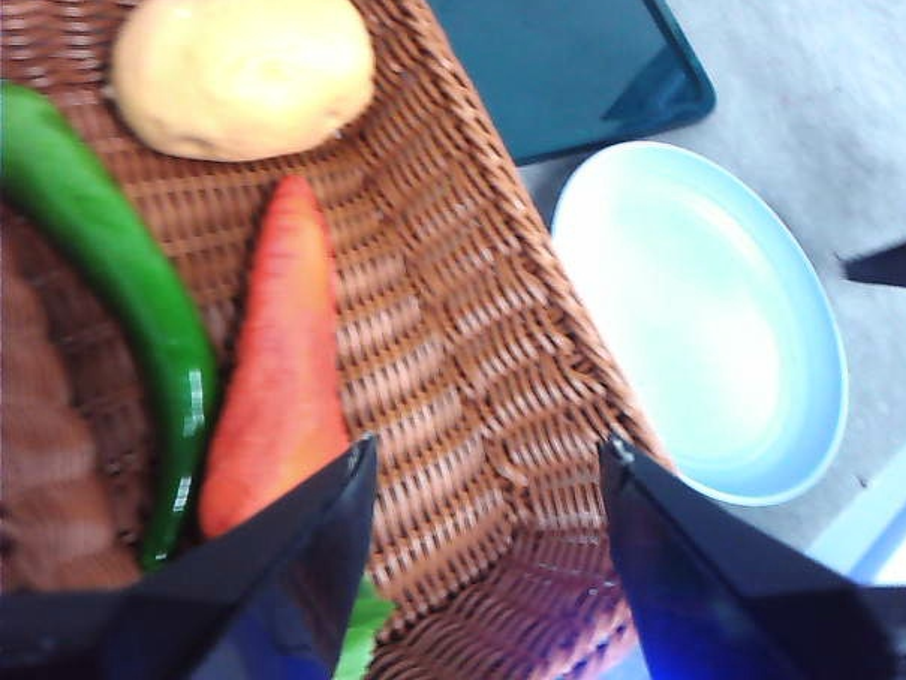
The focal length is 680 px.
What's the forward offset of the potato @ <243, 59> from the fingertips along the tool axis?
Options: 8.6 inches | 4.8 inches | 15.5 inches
4.8 inches
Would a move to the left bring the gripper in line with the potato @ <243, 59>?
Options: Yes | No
Yes
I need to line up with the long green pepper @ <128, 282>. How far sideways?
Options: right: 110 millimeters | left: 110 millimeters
left: 110 millimeters
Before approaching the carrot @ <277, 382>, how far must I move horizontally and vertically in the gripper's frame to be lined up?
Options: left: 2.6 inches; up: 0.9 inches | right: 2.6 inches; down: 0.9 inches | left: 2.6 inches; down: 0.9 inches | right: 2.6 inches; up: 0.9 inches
left: 2.6 inches; down: 0.9 inches
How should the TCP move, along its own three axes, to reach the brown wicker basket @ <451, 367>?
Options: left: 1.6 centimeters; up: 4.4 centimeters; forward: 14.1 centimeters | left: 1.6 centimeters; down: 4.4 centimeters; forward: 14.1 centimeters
left: 1.6 centimeters; down: 4.4 centimeters; forward: 14.1 centimeters
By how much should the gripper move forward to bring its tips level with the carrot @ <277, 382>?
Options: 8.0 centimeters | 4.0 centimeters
8.0 centimeters
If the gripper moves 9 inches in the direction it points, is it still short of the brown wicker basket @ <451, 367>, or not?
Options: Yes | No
No
